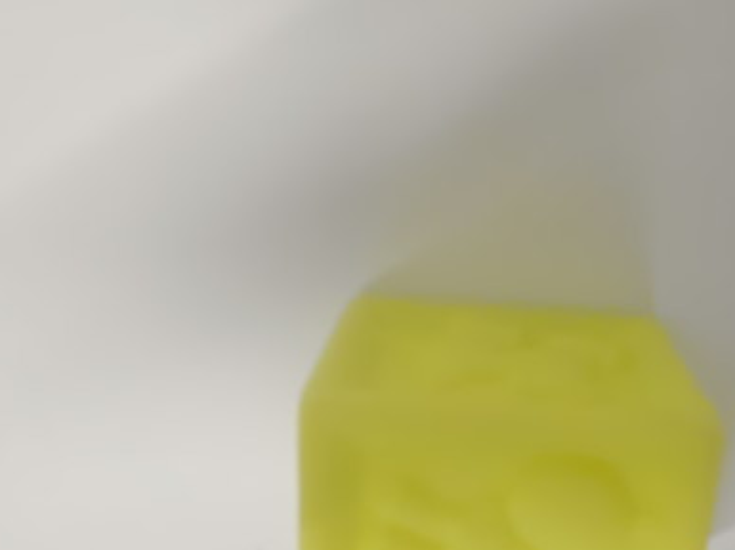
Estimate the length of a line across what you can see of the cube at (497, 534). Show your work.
Real size ~ 5.3 cm
Endpoints: (303, 525), (705, 545)
Size in the image = sqrt((705 - 303)**2 + (545 - 525)**2) = 402 px
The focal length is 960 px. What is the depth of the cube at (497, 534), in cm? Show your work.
Depth = focal length * real size / size in the image = 960 * 5.3 / 402 = 12.7 cm
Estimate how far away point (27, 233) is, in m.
0.17
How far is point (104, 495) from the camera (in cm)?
17.9
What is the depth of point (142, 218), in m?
0.17
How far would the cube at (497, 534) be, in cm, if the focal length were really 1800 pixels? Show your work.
Depth = focal length * real size / size in the image = 1800 * 5.3 / 402 = 23.7 cm
